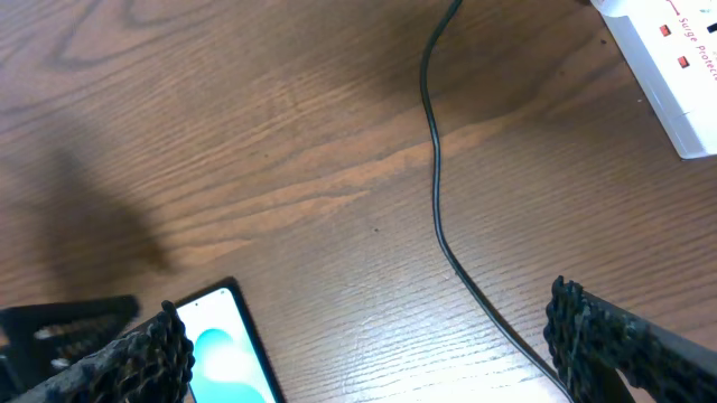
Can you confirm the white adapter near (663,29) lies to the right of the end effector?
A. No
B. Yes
B
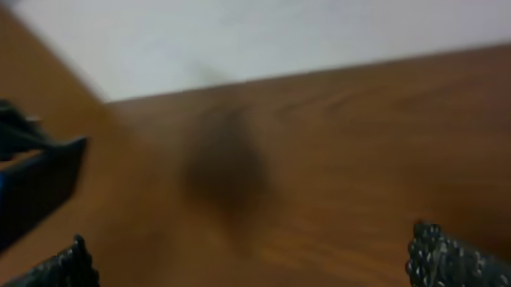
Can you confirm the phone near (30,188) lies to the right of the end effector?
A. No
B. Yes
A
